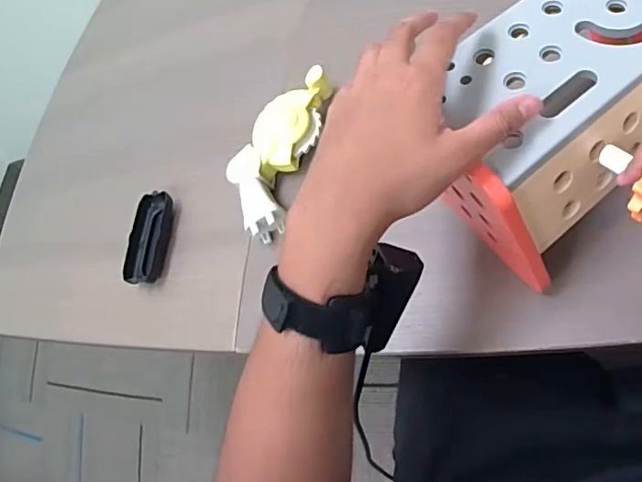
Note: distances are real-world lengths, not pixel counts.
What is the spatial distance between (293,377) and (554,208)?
0.709ft

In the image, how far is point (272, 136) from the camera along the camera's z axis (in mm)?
606

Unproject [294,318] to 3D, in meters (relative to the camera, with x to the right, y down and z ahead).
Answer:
(-0.016, 0.044, 0.322)

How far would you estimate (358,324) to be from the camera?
1.094ft

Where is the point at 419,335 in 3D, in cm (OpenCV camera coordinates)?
(8.4, 8.2, 47.8)

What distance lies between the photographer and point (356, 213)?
315mm

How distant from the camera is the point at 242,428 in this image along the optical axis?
33.7 centimetres

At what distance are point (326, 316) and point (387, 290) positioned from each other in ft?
0.192

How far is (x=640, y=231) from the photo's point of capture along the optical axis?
1.399ft

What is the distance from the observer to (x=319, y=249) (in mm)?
319

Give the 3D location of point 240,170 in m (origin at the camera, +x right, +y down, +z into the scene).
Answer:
(-0.090, -0.074, 0.604)

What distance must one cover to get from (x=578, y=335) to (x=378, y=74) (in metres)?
0.270

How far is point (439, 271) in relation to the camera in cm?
49.8

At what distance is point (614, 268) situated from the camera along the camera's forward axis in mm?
429

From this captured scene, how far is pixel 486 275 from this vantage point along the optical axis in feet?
1.587
